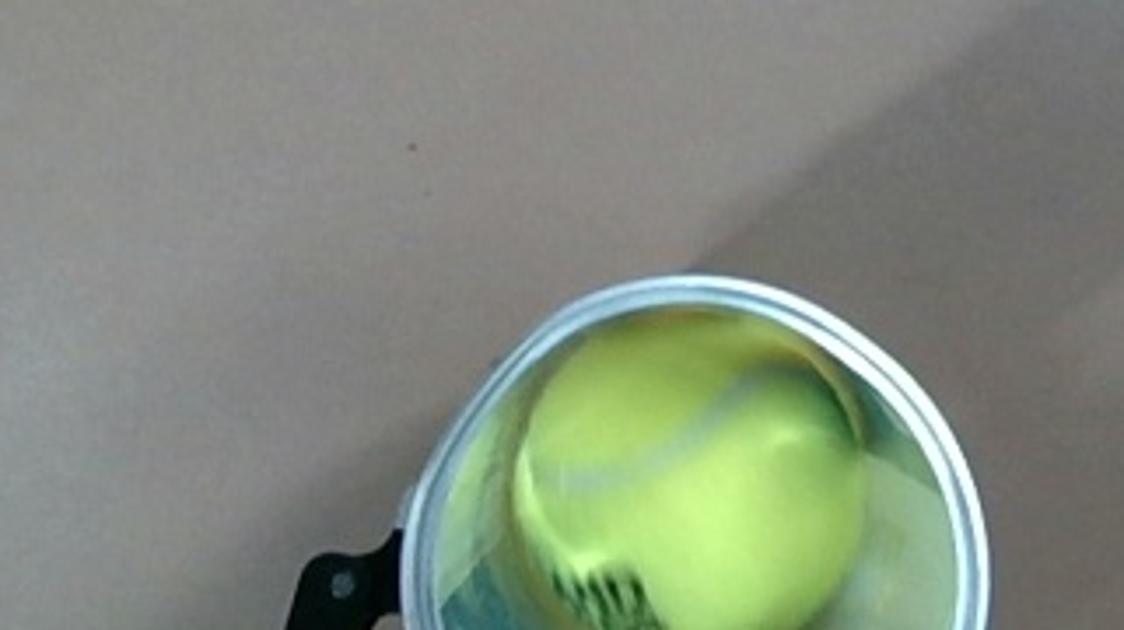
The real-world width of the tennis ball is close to 1.8 inches.
